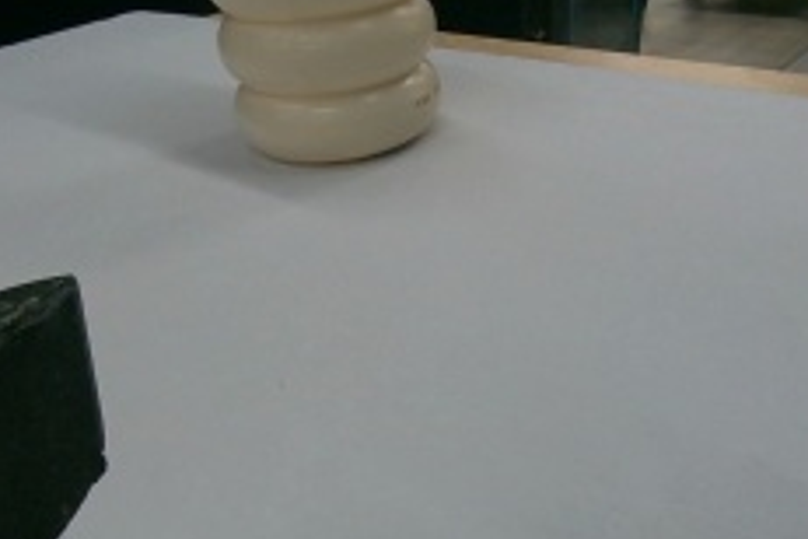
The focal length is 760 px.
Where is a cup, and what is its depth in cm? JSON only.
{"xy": [330, 33], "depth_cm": 32.7}
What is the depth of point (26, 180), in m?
0.382
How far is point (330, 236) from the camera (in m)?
0.303
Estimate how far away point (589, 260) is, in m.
0.269
